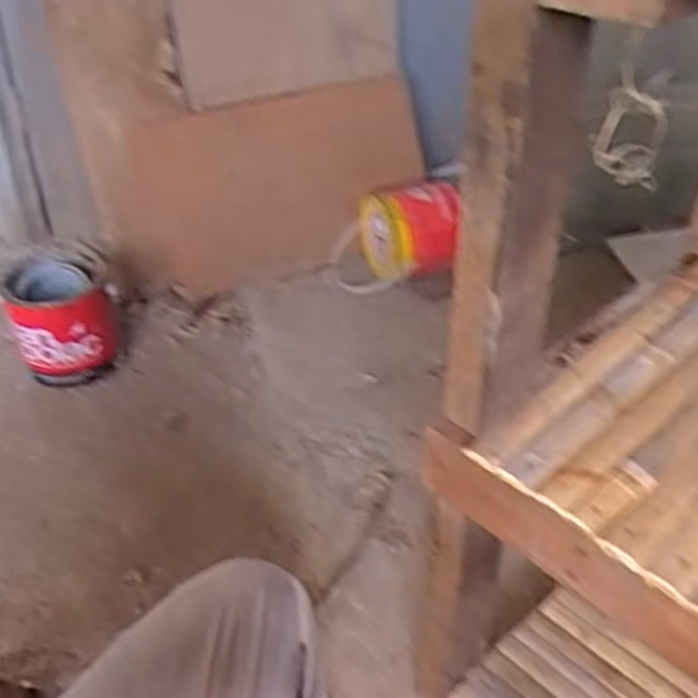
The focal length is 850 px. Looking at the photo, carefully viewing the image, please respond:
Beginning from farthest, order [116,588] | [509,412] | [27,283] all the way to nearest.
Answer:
[27,283] → [116,588] → [509,412]

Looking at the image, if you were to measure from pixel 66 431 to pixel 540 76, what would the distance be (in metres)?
0.979

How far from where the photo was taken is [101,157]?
57.23 inches

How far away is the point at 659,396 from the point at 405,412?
0.593 meters

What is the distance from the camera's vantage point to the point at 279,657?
0.623m

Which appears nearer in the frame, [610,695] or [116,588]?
[610,695]

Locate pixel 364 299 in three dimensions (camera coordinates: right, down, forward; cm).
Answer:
(2.6, -8.2, 141.1)

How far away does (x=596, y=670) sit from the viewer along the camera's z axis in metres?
0.820

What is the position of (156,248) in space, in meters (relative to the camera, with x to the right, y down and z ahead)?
(-0.349, -0.182, 1.543)

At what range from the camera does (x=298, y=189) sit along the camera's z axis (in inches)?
56.88

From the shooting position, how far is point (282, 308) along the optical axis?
1.411 metres

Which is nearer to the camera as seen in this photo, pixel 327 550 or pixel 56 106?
pixel 327 550

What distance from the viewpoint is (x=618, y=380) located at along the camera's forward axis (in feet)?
2.050

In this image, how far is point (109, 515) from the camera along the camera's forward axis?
1119 millimetres

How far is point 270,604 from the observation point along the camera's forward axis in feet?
2.095

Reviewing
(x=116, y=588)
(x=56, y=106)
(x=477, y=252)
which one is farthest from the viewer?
(x=56, y=106)

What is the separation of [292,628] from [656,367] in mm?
341

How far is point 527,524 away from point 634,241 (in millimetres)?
1110

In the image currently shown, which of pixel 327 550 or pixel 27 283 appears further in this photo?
pixel 27 283

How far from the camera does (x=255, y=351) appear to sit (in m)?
1.336

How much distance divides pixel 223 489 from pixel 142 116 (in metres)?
0.643

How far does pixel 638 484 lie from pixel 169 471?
760 millimetres

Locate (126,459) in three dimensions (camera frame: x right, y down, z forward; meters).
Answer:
(-0.311, 0.155, 1.186)
